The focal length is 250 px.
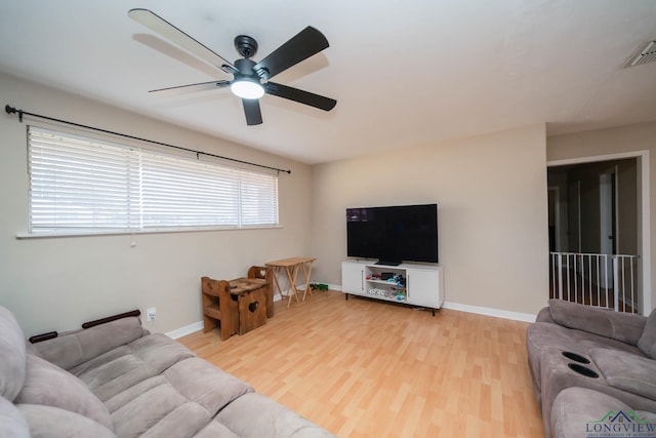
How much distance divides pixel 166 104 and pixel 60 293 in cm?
186

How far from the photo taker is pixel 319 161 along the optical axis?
4.55m

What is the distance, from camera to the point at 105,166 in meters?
2.33

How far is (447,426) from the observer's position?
1.55 m

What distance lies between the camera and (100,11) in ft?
4.36

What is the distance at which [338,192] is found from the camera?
452cm

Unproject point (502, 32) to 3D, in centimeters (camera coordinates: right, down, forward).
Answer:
(105, -112, 150)

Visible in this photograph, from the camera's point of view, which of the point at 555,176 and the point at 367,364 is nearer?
the point at 367,364

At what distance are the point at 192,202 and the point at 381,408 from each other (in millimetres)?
2814

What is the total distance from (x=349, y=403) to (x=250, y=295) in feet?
5.40

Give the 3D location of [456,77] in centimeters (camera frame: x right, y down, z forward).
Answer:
(101, -111, 195)

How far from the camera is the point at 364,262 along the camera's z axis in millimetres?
3980

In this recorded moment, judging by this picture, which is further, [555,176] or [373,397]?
[555,176]

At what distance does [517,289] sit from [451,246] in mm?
884

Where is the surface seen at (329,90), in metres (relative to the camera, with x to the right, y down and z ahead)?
(0.01, -1.10, 2.13)

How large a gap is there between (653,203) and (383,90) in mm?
3475

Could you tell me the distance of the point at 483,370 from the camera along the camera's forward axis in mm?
2080

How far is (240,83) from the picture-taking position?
1.48 m

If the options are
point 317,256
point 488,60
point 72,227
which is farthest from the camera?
point 317,256

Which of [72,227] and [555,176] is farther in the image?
[555,176]

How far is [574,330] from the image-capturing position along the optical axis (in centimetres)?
183

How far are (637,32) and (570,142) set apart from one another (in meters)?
2.19

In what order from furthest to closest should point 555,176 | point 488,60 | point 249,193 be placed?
1. point 555,176
2. point 249,193
3. point 488,60
